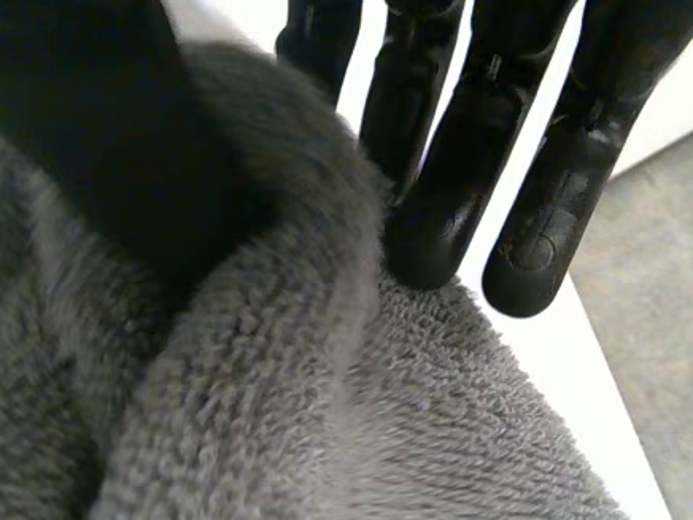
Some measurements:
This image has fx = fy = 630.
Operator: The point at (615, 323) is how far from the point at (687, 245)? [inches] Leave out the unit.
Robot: 4.6
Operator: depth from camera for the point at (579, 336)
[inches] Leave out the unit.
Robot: 27.0
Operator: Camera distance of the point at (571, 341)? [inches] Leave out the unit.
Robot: 25.7
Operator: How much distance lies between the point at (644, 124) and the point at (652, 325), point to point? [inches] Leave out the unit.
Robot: 9.6
